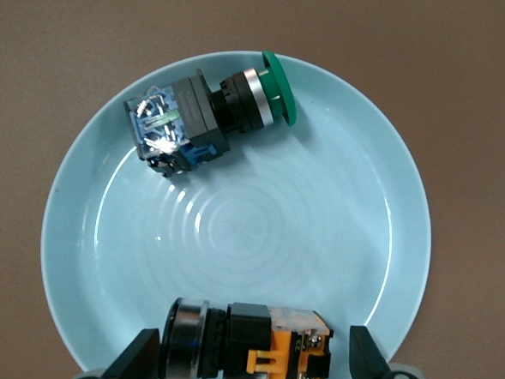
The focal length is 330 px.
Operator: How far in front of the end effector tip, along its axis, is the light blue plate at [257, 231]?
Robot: 1.4 centimetres
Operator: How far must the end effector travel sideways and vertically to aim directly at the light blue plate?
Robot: right 0.0 centimetres and up 5.0 centimetres
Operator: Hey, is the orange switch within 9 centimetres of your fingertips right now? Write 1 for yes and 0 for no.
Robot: 1
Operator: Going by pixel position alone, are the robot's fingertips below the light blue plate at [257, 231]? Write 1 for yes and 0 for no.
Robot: 1
